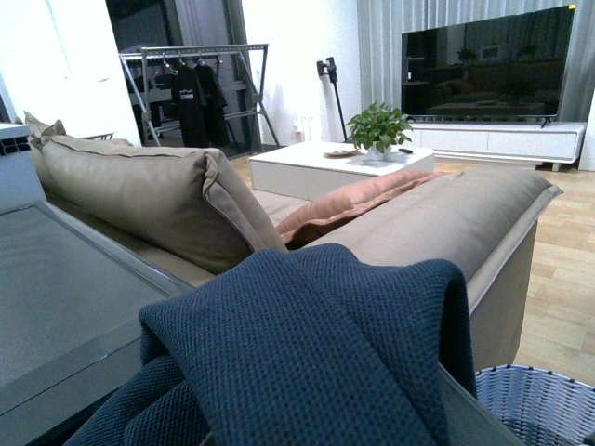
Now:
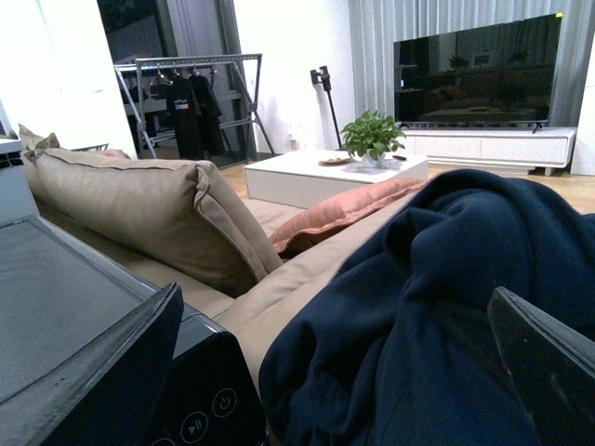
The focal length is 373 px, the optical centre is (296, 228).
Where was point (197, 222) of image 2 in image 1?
[205, 210]
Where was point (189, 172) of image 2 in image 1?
[197, 159]
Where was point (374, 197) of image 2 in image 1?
[381, 189]
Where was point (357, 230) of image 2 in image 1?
[365, 222]
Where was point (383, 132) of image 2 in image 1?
[390, 124]
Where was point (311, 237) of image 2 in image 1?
[318, 228]
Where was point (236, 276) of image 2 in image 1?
hidden
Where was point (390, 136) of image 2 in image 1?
[396, 128]
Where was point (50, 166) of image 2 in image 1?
[56, 153]
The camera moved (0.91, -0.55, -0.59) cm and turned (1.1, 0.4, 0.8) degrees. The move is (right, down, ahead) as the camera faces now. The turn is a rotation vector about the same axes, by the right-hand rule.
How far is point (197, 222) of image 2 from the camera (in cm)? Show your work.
Match in image 1: (205, 210)
Lens distortion: small
Corrected for the turn = (205, 210) rotated by (-1.1, -0.4, -0.8) degrees = (202, 218)
Disparity in x = 202 - 197 = 5 px, too small to triangulate
Depth: about 58.3 cm
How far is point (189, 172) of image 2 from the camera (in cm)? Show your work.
Match in image 1: (197, 159)
Lens distortion: small
Corrected for the turn = (197, 159) rotated by (-1.1, -0.4, -0.8) degrees = (194, 168)
Disparity in x = 194 - 189 = 5 px, too small to triangulate
Depth: about 56.1 cm
